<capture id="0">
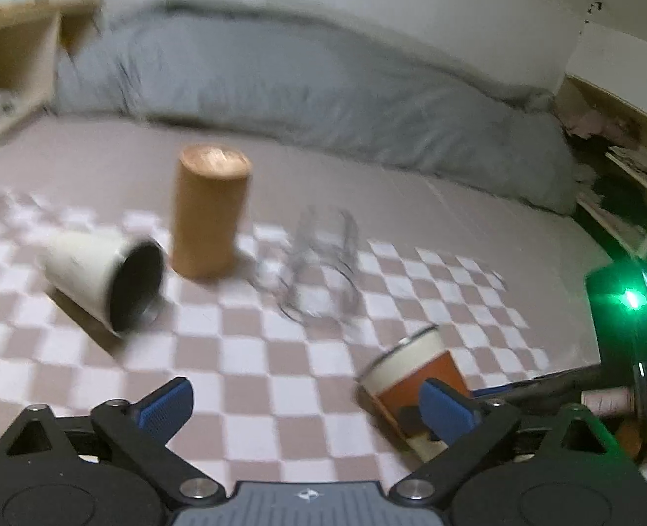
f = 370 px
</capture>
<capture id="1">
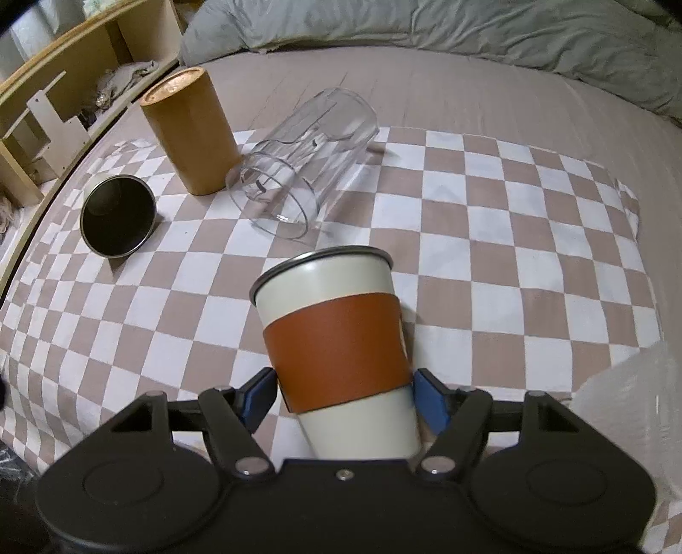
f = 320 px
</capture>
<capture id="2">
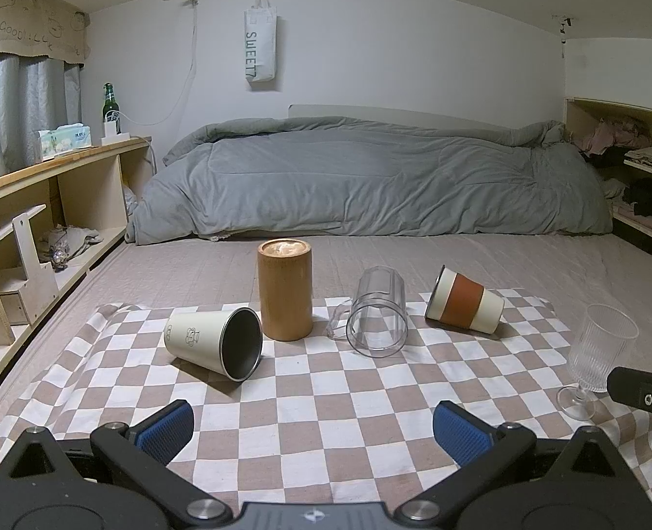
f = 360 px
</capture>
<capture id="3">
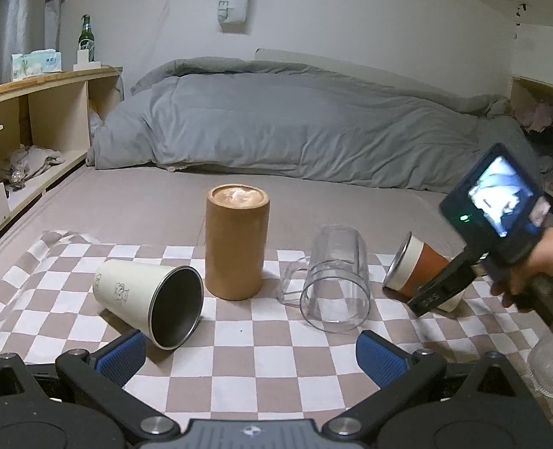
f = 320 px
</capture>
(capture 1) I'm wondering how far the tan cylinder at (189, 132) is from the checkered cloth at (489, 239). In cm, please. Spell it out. twenty-seven centimetres
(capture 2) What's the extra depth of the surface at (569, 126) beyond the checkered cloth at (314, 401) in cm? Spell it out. one hundred thirteen centimetres
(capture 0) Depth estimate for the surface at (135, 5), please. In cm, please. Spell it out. ninety centimetres
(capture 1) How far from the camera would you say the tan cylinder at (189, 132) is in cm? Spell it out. twenty-three centimetres
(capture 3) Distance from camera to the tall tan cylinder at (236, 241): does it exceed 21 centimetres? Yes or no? yes
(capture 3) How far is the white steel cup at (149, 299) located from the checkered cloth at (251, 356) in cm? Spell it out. twelve centimetres
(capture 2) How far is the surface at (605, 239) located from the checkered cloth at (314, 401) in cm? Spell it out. one hundred forty-nine centimetres
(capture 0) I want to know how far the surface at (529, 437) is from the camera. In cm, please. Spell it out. eight centimetres
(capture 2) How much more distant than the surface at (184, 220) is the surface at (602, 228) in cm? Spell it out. twenty-two centimetres
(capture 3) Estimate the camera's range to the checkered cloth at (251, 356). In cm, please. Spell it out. twenty-nine centimetres
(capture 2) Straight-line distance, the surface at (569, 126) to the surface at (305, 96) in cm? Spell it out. one hundred thirty-five centimetres
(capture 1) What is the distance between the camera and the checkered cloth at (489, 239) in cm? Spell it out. twenty-four centimetres
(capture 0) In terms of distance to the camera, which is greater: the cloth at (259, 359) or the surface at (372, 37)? the surface at (372, 37)
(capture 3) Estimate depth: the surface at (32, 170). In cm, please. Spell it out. sixty-eight centimetres
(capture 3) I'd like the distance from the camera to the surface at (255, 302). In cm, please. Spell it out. thirty-seven centimetres
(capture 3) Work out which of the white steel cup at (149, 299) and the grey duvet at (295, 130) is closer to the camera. the white steel cup
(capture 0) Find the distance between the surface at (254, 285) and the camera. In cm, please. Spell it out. thirty-eight centimetres
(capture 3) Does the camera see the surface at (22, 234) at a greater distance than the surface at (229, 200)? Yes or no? yes
